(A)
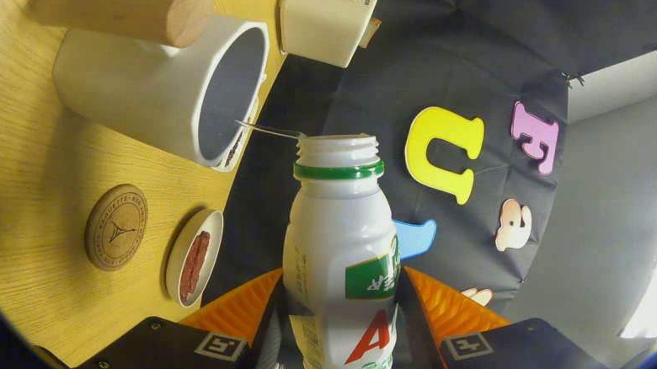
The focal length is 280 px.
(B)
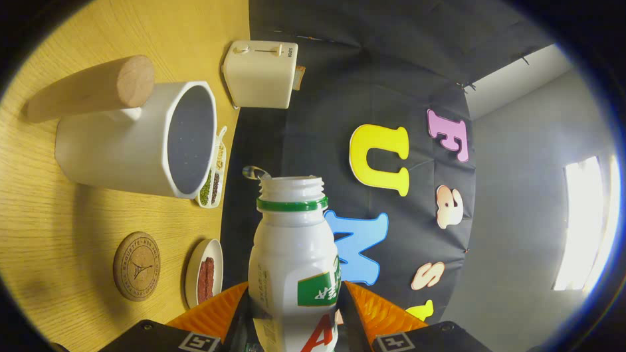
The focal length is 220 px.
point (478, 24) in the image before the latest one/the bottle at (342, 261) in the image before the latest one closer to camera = the bottle at (342, 261) in the image before the latest one
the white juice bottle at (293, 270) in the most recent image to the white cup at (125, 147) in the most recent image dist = 12.0 centimetres
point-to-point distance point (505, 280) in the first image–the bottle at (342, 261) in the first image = 123.9 centimetres
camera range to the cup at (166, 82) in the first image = 9.6 centimetres
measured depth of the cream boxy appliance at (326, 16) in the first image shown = 47.9 centimetres
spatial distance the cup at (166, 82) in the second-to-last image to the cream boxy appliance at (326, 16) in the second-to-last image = 52.5 centimetres
